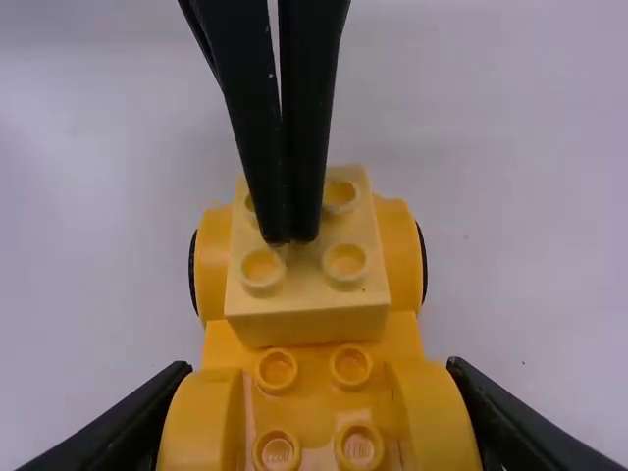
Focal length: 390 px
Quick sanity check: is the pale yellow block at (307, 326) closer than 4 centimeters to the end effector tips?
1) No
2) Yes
2
